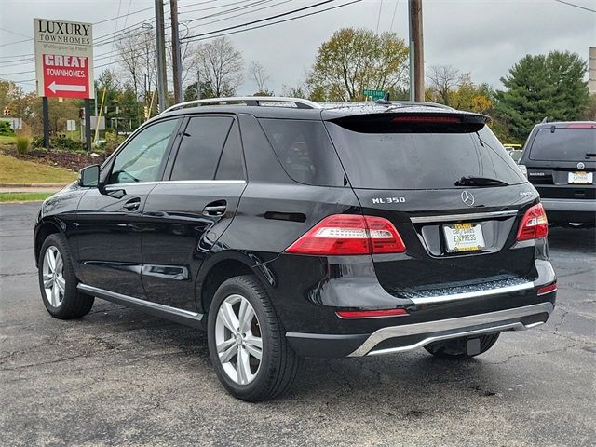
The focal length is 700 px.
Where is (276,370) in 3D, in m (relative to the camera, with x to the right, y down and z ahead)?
(-0.12, 0.81, 3.89)

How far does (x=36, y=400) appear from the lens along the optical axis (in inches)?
162

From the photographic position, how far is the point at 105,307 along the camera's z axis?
21.7 feet

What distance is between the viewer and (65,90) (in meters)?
35.6

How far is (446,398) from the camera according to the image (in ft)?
13.8

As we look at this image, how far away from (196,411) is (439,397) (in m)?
1.44

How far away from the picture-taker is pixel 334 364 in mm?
4867

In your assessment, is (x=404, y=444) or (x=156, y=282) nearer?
(x=404, y=444)

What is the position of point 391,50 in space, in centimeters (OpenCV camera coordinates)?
(827, -1526, 6203)

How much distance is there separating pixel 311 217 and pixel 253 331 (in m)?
0.81

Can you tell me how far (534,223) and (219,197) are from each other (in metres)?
1.93

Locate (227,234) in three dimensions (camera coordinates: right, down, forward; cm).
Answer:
(-42, 6, 416)

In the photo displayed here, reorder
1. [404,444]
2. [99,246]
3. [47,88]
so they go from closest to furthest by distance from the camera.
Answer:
[404,444], [99,246], [47,88]

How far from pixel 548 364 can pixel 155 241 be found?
9.38ft

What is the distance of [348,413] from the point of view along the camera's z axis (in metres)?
3.96

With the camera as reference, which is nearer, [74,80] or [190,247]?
[190,247]

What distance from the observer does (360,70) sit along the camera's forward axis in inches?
2421

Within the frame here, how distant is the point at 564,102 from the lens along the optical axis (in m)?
67.0

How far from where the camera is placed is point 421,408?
159 inches

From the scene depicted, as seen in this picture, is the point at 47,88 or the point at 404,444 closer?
the point at 404,444

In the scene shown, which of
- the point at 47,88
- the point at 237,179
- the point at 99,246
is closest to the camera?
the point at 237,179

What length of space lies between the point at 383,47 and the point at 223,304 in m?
60.8

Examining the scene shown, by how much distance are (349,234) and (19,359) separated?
273 centimetres
